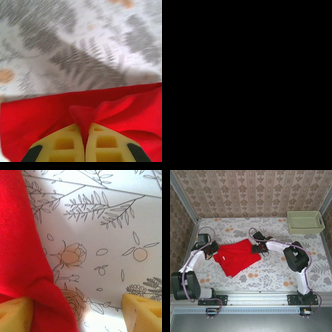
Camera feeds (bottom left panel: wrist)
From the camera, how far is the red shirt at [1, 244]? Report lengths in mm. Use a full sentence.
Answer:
From where the picture was taken, the red shirt at [1, 244] is about 93 mm away.
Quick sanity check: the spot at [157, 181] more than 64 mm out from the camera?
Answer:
Yes
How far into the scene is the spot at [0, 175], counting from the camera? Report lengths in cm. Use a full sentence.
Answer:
The depth of the spot at [0, 175] is 9 cm.
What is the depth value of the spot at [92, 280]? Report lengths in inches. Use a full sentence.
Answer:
The spot at [92, 280] appears at a camera distance of 4 in.
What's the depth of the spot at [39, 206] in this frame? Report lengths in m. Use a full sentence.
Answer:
Along the camera's viewing axis, the spot at [39, 206] is 0.10 m out.
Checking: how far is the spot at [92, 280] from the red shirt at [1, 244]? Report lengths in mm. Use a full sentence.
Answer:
The distance of the spot at [92, 280] from the red shirt at [1, 244] is about 71 mm.
